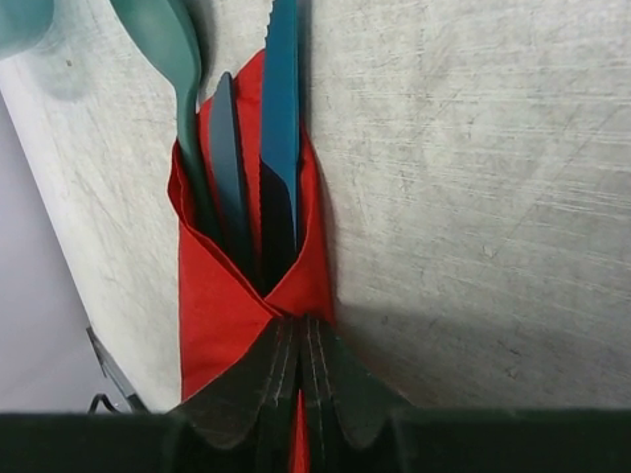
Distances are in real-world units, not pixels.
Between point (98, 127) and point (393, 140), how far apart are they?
9.45 inches

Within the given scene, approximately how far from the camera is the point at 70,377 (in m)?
0.766

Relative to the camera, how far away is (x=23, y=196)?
67.0 cm

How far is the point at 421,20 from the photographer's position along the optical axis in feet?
0.299

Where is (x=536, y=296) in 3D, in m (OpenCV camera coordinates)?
(0.039, 0.011, 0.091)

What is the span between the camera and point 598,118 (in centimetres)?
7.3

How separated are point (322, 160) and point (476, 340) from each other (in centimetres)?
5.6

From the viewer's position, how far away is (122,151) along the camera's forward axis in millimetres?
273

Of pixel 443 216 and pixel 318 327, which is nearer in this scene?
pixel 443 216

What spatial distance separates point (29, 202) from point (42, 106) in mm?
310

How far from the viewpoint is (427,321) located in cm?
11.8

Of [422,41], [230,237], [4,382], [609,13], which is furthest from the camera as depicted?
[4,382]

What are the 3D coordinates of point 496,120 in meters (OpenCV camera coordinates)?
(0.029, -0.019, 0.086)

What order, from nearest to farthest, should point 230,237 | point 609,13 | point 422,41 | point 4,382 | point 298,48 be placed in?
1. point 609,13
2. point 422,41
3. point 298,48
4. point 230,237
5. point 4,382

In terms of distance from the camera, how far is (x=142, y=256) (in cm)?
32.1

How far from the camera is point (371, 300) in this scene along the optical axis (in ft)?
0.438

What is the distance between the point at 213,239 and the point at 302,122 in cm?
6.6

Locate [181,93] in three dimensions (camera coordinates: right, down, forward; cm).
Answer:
(-4.3, -4.6, 16.8)

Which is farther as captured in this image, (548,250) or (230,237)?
(230,237)

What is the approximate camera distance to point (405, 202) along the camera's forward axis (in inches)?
4.35

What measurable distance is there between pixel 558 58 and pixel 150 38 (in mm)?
127

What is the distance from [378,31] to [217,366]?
13.0 cm

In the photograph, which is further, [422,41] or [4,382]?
[4,382]
